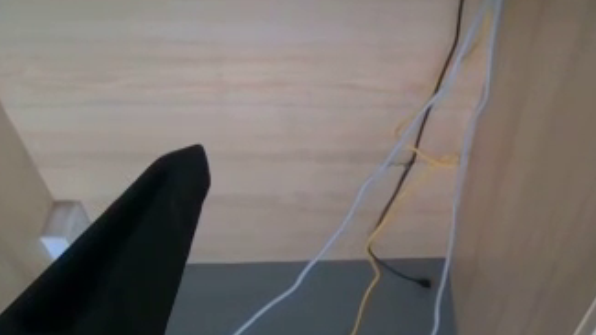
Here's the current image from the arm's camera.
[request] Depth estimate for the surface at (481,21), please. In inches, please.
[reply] 31.9
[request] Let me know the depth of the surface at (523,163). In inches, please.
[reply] 27.9
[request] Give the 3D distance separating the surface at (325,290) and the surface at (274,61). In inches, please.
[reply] 19.6
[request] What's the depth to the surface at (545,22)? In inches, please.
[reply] 24.7
